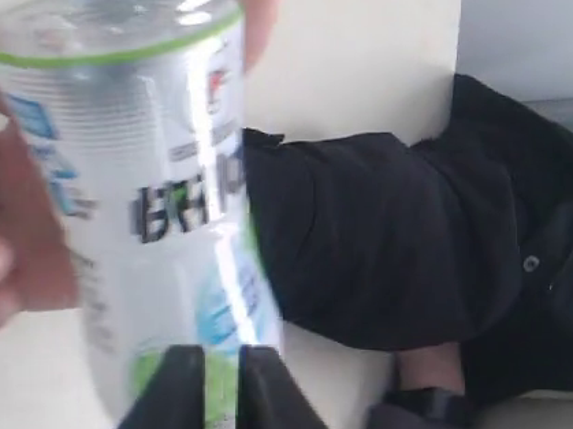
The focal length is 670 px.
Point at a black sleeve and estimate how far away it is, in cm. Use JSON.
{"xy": [390, 245], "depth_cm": 43.2}
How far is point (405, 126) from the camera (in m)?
0.610
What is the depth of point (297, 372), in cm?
49.1
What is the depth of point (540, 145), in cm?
58.1
